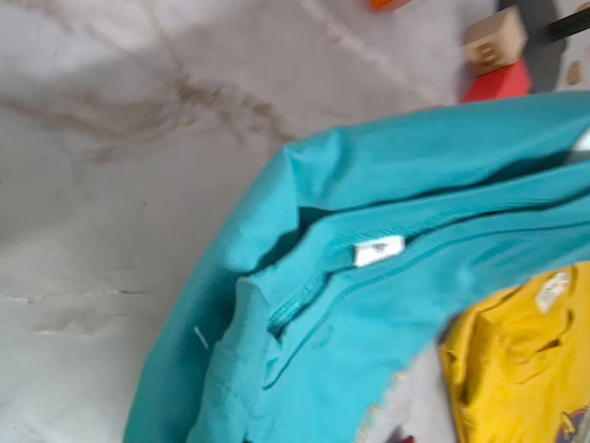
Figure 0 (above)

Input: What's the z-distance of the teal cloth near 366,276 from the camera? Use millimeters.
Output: 163 mm
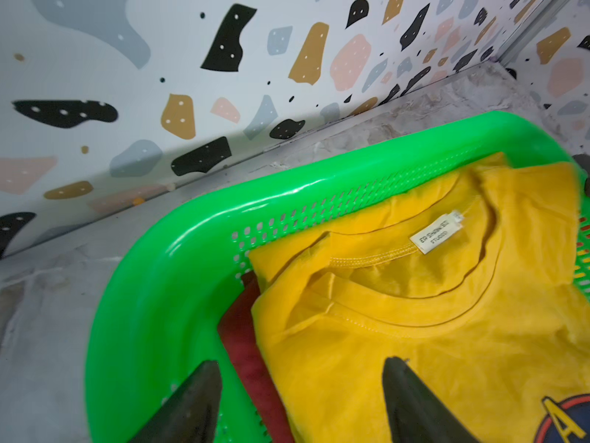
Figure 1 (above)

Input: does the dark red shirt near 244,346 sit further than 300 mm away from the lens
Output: no
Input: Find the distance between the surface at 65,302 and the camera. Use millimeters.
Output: 168 mm
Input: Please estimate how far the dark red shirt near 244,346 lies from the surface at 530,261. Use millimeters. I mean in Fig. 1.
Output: 234 mm
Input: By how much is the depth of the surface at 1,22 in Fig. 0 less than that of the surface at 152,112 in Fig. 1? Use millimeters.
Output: 53 mm
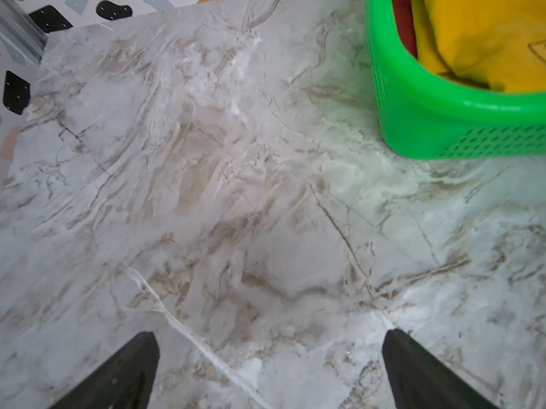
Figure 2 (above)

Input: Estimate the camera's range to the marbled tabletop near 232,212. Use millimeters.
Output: 209 mm
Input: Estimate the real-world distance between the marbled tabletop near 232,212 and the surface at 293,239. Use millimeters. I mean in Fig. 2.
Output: 60 mm
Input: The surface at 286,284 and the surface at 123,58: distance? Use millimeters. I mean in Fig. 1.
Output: 147 mm
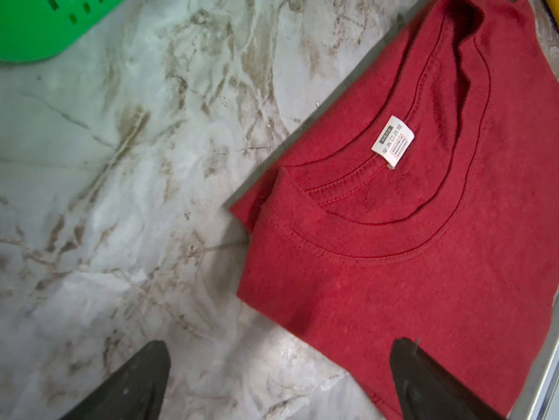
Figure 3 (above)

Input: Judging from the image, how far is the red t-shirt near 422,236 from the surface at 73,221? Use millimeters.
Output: 194 mm
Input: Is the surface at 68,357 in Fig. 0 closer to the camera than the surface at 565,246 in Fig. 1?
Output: yes
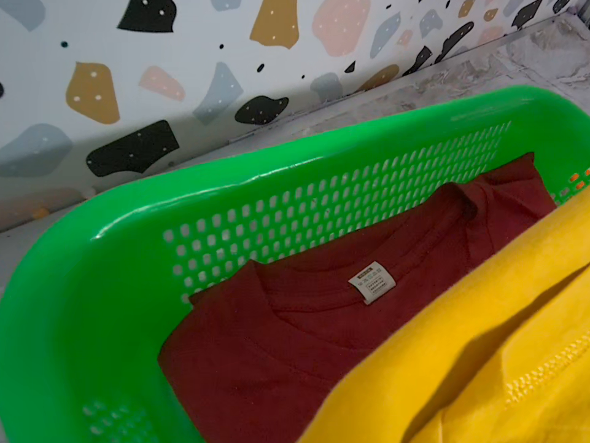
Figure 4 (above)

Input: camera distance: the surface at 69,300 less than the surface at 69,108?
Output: yes
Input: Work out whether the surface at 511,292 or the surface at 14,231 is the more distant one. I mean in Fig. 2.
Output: the surface at 14,231
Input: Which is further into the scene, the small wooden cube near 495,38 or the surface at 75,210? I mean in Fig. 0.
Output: the small wooden cube near 495,38
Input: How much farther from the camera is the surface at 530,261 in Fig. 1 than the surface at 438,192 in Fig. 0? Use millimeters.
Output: 41 mm
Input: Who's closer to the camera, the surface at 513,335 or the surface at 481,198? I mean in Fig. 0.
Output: the surface at 481,198
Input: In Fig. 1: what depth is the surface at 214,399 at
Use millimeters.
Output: 85 mm
